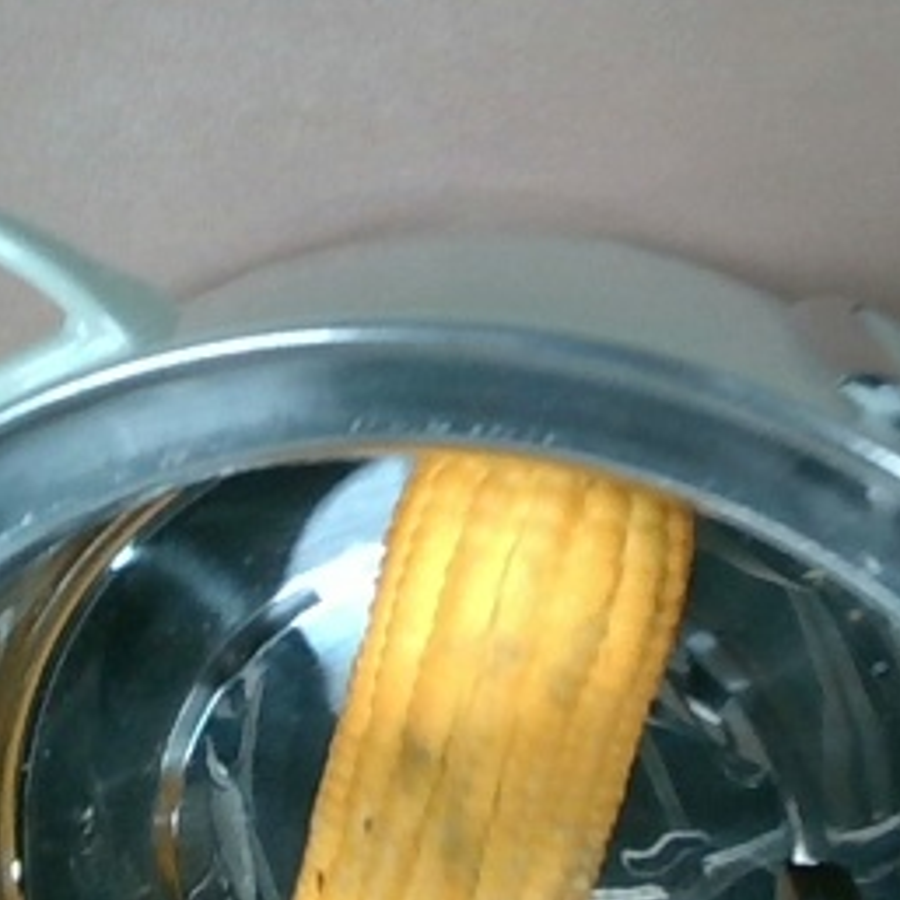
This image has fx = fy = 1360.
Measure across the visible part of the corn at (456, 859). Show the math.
Real size ≈ 4.7 cm
Edge pixels: (311, 820), (585, 894)
Size in the image = √((585 − 311)² + (894 − 820)²) = 284 px
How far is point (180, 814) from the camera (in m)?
0.267
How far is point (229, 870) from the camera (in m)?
0.269
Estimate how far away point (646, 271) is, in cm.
27.6
